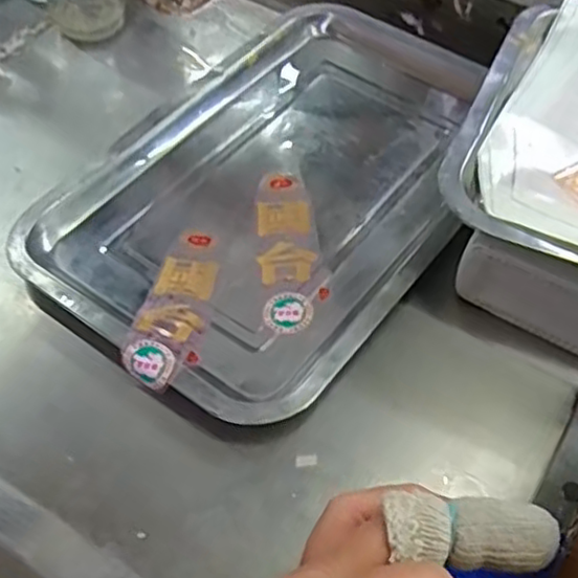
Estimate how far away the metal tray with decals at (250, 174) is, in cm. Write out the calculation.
Edges: (390, 25), (118, 357)
Physical size: about 26.3 cm
Size in pixels = sqrt((390 - 118)^2 + (357 - 25)^2) = 429 px
Focal length: about 700 px
Distance = focal length * physical size / size in pixels = 700 * 26.3 / 429 = 42.9 cm
